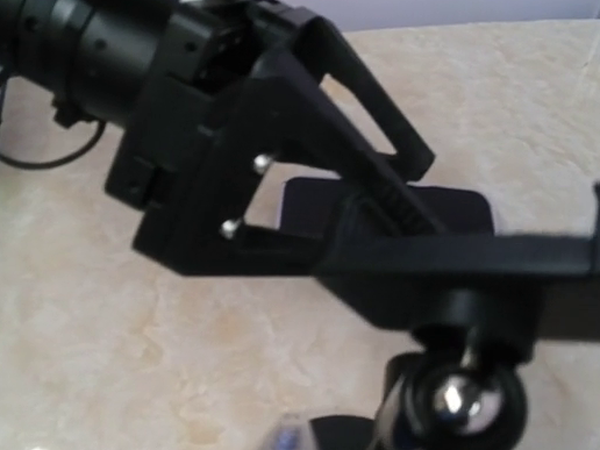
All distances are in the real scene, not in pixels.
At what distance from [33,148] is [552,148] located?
443mm

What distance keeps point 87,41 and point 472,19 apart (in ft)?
1.985

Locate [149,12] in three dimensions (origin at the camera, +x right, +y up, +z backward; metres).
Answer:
(-0.047, 0.068, -0.179)

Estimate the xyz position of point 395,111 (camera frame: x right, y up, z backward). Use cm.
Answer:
(4.0, 4.8, -24.6)

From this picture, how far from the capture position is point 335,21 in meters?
0.641

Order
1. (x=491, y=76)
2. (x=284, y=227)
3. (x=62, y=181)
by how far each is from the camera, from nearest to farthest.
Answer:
1. (x=284, y=227)
2. (x=62, y=181)
3. (x=491, y=76)

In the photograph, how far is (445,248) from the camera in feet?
0.402

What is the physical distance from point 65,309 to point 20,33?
0.760 feet

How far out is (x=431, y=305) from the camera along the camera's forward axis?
4.89 inches

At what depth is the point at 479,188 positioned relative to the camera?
45.5 centimetres

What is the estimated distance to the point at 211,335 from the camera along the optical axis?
361 millimetres

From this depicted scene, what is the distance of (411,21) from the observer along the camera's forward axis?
0.664 metres

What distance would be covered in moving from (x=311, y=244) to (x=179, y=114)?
0.171 ft

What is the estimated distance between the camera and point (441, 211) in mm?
403

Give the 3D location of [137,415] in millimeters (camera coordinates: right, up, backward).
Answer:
(-93, -110, -324)

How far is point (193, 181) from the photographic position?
0.151 m

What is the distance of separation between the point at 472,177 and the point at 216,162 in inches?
13.96

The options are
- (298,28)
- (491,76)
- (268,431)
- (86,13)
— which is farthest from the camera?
(491,76)

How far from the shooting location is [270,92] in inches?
5.41

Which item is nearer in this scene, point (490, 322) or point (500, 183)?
point (490, 322)

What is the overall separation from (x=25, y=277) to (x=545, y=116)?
45.8cm

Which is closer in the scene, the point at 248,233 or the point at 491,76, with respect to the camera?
the point at 248,233
